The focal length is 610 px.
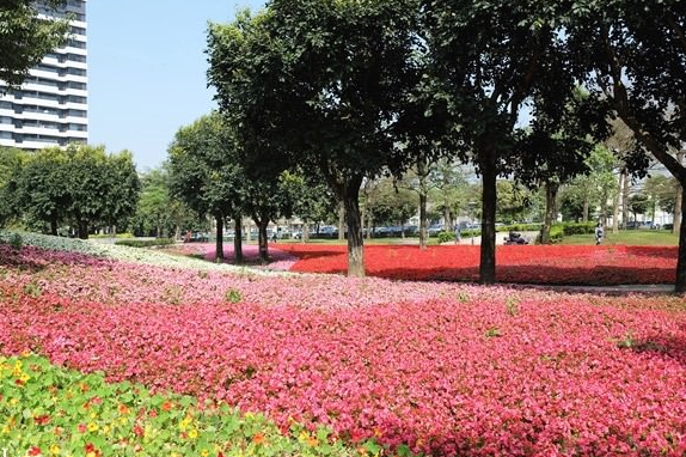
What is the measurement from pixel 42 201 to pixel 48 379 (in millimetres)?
40651

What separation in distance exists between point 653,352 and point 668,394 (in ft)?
5.79

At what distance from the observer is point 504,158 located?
1902cm

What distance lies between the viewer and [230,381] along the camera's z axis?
284 inches

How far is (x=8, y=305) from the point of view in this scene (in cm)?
952

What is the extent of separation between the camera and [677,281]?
15705mm

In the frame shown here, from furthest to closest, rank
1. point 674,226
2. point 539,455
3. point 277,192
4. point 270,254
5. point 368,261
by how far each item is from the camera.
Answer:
point 674,226
point 270,254
point 277,192
point 368,261
point 539,455

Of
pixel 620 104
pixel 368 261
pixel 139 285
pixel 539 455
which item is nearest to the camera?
pixel 539 455

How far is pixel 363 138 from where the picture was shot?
716 inches

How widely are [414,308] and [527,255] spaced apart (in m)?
19.6

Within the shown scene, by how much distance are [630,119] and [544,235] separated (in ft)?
96.6

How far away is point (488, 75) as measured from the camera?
18207 mm

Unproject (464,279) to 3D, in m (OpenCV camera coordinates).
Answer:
(4.23, 1.77, 21.56)

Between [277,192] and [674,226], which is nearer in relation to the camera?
[277,192]

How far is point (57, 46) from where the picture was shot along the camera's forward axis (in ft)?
47.2

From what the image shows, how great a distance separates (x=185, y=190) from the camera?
1376 inches

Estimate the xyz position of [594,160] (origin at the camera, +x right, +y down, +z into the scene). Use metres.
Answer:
(20.17, -5.42, 49.86)

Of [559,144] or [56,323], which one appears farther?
[559,144]

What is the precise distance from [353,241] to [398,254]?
1060 centimetres

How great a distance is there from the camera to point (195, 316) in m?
9.87

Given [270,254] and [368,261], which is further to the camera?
[270,254]

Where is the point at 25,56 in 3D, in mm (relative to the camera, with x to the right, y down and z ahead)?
(-6976, -3770, 13308)

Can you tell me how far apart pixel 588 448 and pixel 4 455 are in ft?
15.2
